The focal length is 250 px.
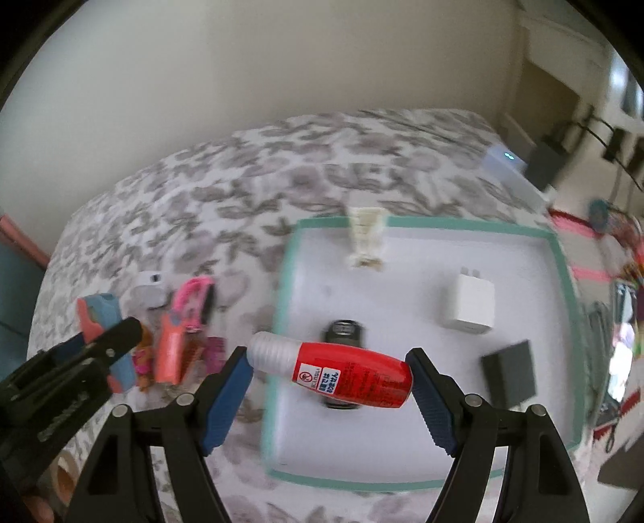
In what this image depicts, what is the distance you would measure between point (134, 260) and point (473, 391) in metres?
0.475

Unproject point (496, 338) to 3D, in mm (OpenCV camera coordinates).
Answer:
(159, 51, 188)

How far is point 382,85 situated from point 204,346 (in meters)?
0.522

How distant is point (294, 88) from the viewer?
368 mm

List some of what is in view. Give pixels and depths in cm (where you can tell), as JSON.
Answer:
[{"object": "dark grey block", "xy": [511, 371], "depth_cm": 14.7}, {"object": "white charger", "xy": [469, 302], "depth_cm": 18.0}, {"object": "teal-rimmed white tray", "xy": [564, 281]}, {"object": "white cap", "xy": [273, 354], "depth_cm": 10.2}]

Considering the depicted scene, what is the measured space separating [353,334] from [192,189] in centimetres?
35.3

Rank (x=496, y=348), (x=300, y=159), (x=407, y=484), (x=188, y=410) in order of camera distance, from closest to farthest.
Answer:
(x=188, y=410) → (x=407, y=484) → (x=496, y=348) → (x=300, y=159)

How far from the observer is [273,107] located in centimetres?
40.2

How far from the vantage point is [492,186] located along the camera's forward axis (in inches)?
10.38

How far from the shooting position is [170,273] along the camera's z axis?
0.928 ft

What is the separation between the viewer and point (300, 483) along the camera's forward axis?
141mm

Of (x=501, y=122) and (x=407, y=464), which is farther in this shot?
(x=501, y=122)

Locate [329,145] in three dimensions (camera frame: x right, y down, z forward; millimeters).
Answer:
(4, -211, 336)

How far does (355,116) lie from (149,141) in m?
0.491

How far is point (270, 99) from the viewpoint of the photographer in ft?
1.267

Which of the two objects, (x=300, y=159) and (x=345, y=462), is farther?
(x=300, y=159)

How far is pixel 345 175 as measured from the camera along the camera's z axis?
11.65 inches

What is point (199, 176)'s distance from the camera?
36.4 cm
